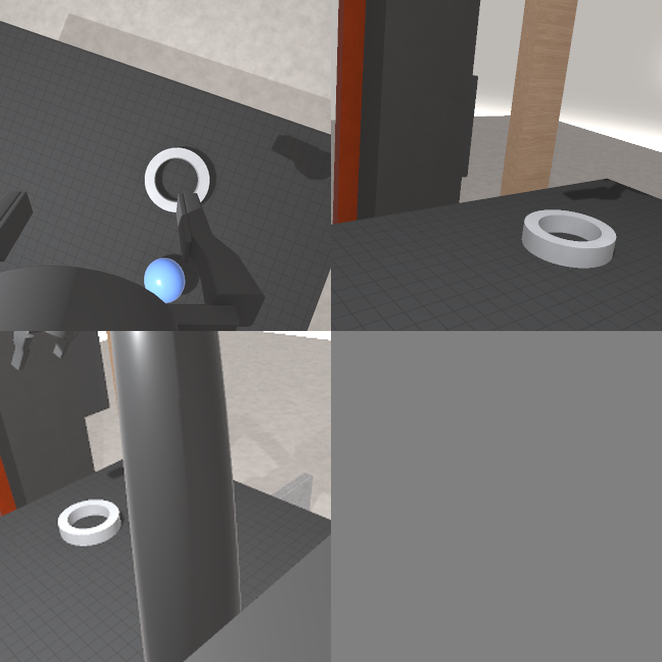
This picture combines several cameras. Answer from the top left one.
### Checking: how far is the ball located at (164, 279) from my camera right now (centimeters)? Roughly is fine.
Roughly 37 centimeters.

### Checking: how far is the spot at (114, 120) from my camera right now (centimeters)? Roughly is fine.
Roughly 44 centimeters.

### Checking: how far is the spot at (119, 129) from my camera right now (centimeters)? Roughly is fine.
Roughly 44 centimeters.

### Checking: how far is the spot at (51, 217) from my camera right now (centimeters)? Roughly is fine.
Roughly 44 centimeters.

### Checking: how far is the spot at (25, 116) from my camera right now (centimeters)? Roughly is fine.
Roughly 45 centimeters.

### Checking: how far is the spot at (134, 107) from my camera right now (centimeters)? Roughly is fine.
Roughly 44 centimeters.

